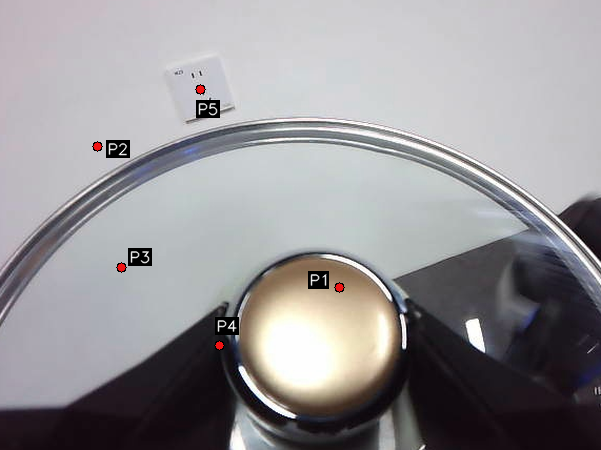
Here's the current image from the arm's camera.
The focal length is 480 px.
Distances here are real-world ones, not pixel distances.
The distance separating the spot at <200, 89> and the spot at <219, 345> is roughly 640mm.
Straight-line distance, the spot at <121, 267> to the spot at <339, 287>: 688mm.
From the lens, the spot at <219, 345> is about 109mm away.
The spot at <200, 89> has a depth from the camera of 695mm.
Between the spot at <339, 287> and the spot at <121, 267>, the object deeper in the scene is the spot at <121, 267>.
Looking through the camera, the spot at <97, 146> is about 722mm away.
